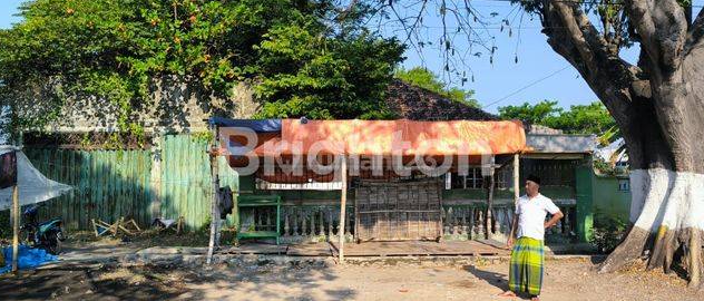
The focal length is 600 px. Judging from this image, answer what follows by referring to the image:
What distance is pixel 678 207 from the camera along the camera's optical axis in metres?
8.14

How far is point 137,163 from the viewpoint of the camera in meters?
13.4

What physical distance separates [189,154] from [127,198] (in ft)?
5.57

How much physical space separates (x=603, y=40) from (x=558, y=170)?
346 centimetres

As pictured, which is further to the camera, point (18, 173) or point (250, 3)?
point (250, 3)

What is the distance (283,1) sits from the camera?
1329 cm

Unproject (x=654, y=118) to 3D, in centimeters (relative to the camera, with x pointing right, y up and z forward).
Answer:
(440, 46, 866)

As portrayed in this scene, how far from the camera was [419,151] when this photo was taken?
9393 mm

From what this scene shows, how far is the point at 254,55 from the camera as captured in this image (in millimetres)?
13907

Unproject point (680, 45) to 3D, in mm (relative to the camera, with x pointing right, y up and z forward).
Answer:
(3924, 1258, 7127)

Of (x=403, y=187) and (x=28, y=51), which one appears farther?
(x=28, y=51)

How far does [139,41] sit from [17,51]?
2604mm

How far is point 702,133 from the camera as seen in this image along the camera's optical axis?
8.15 metres

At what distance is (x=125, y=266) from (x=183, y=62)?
5568 mm

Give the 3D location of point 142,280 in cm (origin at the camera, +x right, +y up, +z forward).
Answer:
(-290, -179, 821)

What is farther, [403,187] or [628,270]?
[403,187]

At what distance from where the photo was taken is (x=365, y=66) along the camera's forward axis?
42.5 feet

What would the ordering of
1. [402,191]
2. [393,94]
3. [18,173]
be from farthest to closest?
1. [393,94]
2. [402,191]
3. [18,173]

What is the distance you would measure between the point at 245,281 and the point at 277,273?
65 cm

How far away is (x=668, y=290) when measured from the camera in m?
7.47

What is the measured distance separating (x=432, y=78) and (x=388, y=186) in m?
26.2

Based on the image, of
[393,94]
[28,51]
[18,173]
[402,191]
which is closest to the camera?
[18,173]

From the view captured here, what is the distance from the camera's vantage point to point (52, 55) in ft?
43.4
